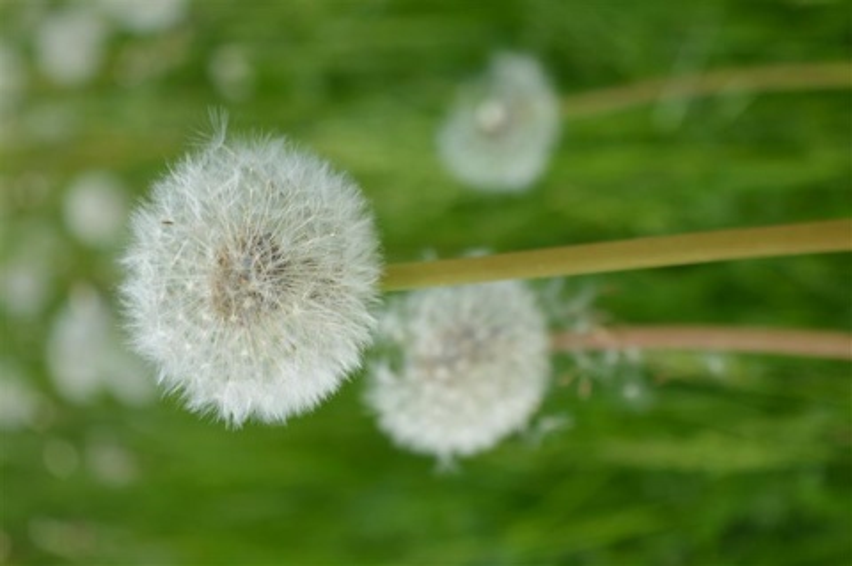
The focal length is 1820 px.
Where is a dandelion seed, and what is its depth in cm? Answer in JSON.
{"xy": [251, 281], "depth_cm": 28.3}
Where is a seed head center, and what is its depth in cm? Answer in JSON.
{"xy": [249, 279], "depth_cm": 28.3}
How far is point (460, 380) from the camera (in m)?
0.37
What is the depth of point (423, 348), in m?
0.37
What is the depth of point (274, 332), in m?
0.29
